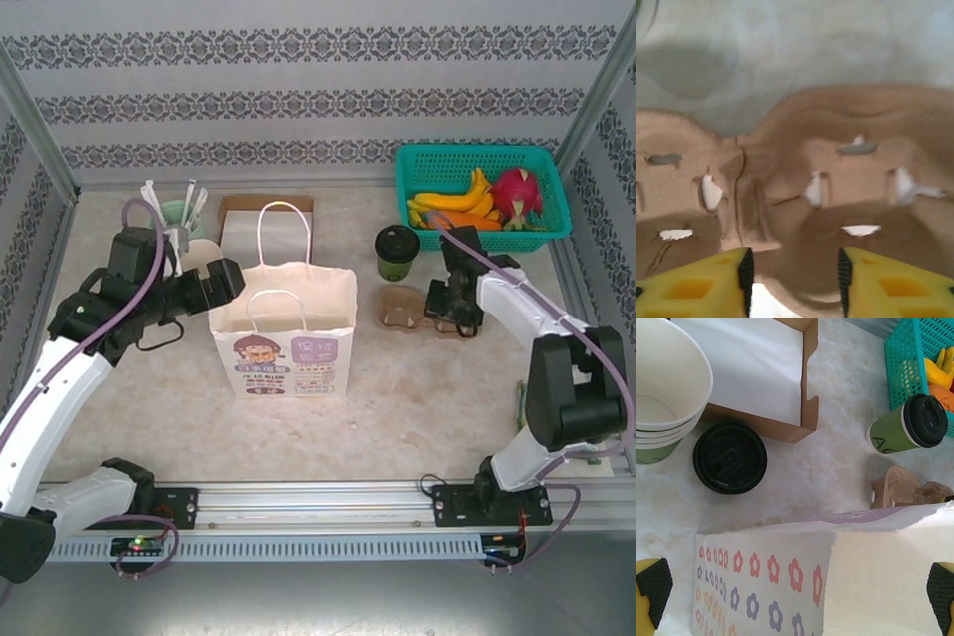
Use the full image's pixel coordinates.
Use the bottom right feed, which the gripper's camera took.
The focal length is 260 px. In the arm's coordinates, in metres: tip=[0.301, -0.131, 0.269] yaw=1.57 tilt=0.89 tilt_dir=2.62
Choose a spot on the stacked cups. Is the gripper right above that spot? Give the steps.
Stacked cups: pixel (644, 389)
Spot straight below the gripper: (683, 559)
Gap right in the picture ≈ -0.068 m
Gap up in the picture ≈ 0.161 m
Picture right, in the arm's axes = (cos(yaw), sin(yaw)) = (cos(1.57), sin(1.57)) = (0.001, 1.000)
Picture up, in the arm's axes = (-sin(yaw), cos(yaw)) = (-1.000, 0.001)
Move = gap right × picture right + gap up × picture up = -0.068 × (0.001, 1.000) + 0.161 × (-1.000, 0.001) = (-0.161, -0.068) m
New position = tip + move = (0.301, -0.131) + (-0.161, -0.068) = (0.140, -0.199) m
Distance to move = √((-0.161)² + (-0.068)²) = 0.175 m
Lined up (within 0.02 m)? 0.175 ≥ 0.02, so no
